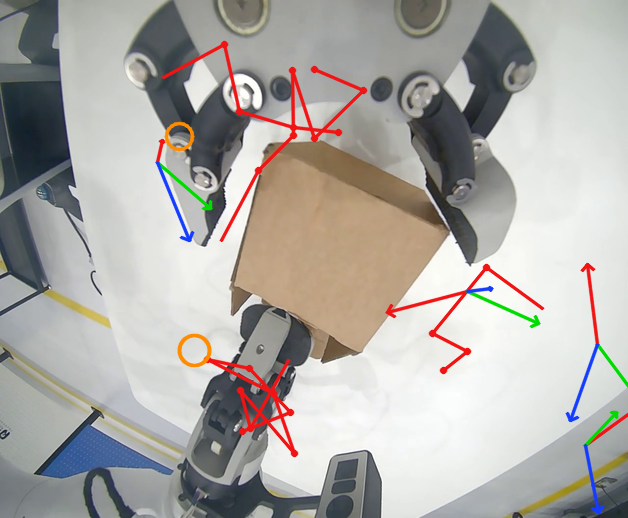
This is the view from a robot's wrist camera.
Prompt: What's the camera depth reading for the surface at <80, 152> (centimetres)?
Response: 21.8

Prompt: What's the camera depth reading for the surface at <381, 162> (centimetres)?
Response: 15.4

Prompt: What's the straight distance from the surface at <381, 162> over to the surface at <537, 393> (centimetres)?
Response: 25.3

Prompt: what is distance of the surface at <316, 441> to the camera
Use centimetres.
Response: 33.4

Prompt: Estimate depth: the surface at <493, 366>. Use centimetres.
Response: 20.2

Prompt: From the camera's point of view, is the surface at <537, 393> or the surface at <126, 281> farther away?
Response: surface at <126, 281>

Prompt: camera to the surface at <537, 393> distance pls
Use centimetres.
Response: 20.3

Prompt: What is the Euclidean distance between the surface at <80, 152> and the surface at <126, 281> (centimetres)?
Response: 15.6

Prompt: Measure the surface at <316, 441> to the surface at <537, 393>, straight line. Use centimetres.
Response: 28.8

